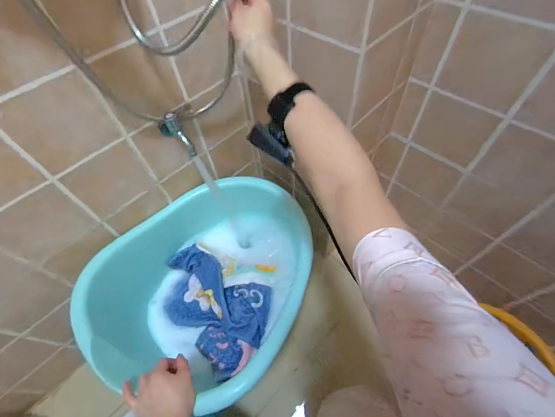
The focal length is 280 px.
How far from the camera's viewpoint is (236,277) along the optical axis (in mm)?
774

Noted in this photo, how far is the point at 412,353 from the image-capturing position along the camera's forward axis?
0.20m

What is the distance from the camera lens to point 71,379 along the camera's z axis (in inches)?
34.64

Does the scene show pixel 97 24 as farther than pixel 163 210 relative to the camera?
No

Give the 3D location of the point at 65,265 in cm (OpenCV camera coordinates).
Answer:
(-49.9, 13.5, 65.8)

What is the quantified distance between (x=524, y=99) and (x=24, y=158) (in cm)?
85.2

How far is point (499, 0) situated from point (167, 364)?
919 millimetres

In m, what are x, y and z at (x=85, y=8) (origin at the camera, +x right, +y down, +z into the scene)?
(-0.282, -0.293, 0.410)

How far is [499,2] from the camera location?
530 mm

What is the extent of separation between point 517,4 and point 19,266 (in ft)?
3.52

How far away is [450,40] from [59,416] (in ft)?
4.56

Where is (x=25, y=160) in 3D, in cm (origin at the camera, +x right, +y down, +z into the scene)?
(-42.9, -8.2, 47.6)

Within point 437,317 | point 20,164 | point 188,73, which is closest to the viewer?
point 437,317

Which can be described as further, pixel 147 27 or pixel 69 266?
pixel 69 266

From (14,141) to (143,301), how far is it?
49.9 centimetres

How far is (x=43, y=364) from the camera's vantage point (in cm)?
81.6

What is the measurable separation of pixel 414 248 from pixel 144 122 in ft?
1.85

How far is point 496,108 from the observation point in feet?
1.78

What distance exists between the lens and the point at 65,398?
86.0 centimetres

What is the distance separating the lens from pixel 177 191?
798mm

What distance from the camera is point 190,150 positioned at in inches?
24.09

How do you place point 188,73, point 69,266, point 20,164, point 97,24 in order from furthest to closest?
point 69,266
point 188,73
point 20,164
point 97,24

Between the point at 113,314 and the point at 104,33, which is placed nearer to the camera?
the point at 104,33
